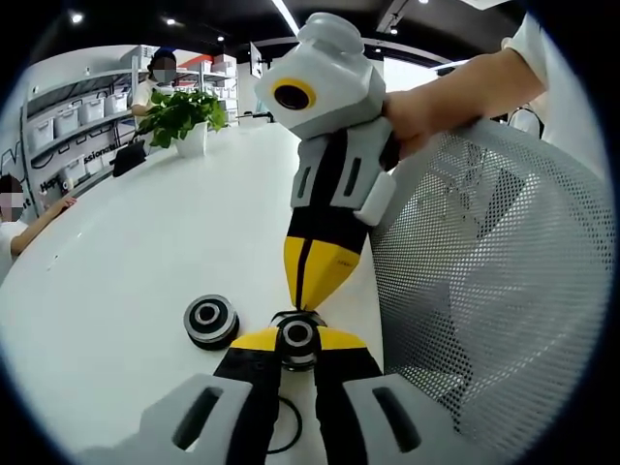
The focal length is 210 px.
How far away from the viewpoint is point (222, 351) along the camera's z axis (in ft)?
0.41

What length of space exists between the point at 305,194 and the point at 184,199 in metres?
0.31

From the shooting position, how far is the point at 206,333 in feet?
0.39

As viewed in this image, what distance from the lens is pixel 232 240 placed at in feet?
0.78

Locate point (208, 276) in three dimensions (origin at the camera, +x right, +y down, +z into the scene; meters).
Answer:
(-0.097, 0.041, 0.187)

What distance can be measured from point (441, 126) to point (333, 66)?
133mm

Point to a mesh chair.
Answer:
(484,292)

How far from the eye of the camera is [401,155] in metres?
0.17

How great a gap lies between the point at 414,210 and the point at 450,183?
0.196 ft

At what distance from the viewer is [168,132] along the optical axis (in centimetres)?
57.5

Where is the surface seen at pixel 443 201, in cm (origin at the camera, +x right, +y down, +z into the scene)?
(14.7, -3.7, 18.2)

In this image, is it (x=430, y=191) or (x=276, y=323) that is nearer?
(x=276, y=323)

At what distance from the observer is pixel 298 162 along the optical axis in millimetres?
506

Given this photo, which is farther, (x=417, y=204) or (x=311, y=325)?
(x=417, y=204)

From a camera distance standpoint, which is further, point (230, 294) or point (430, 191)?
point (430, 191)

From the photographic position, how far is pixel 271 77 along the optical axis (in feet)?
0.31

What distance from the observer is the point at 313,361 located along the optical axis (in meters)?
0.11

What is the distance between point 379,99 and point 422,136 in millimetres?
75
